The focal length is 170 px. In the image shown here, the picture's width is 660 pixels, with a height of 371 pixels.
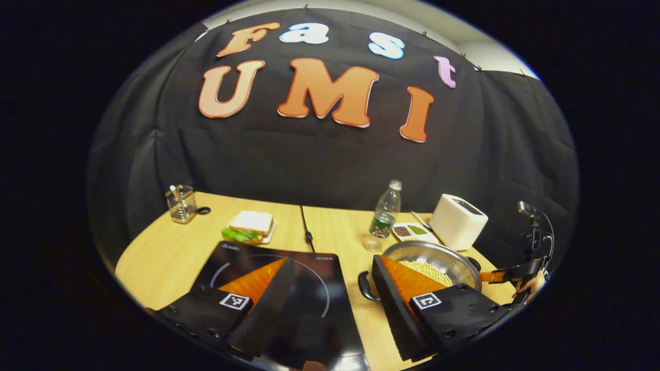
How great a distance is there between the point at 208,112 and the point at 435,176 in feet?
3.593

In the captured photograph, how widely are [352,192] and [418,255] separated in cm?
40.9

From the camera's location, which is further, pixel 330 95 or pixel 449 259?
pixel 330 95

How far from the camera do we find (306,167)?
0.609 m

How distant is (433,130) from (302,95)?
0.595 metres

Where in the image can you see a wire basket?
(180,203)

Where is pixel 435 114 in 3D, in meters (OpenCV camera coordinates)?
(0.495, -0.393, 0.581)

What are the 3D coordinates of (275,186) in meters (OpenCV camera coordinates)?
(-0.216, -0.010, 0.621)

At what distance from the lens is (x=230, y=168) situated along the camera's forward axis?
0.563m

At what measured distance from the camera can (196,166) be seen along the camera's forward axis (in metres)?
0.539

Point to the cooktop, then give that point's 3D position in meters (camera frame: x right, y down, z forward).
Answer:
(309, 309), at (-0.028, 0.191, 0.169)

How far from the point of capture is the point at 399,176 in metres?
0.685

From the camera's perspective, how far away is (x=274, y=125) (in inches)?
20.67

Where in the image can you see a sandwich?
(250, 224)

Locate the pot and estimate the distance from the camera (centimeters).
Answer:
(438, 255), 31.2 centimeters

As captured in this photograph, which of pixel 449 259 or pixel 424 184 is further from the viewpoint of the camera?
pixel 424 184

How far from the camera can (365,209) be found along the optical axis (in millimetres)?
723

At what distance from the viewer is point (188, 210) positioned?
35.6 cm

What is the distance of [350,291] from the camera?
254 millimetres

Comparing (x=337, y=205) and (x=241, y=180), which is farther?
(x=337, y=205)

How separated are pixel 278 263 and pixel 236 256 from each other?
177 millimetres

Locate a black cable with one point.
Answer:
(307,232)
